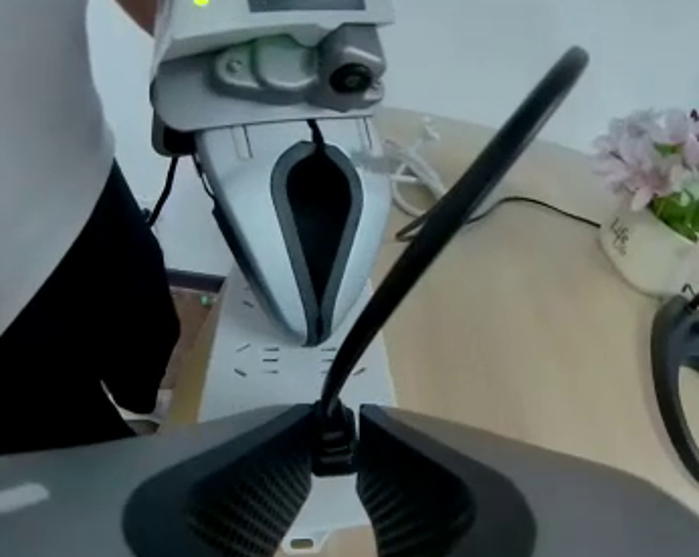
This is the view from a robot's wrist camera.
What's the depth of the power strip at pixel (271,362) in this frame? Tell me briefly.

Measured from the camera, the power strip at pixel (271,362) is 149 millimetres away.

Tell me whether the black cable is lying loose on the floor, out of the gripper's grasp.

No, the gripper is holding it.

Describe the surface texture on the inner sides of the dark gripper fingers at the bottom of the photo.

Ribbed, with fine ridges

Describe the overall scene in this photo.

A gripper's dark ribbed fingers hold a black cable over a light wooden table with a white power strip on it. Another pale grey gripper-like device is at the top, near a person in a white top and dark bottoms. A white pot of pink flowers stands on the right side of the table.

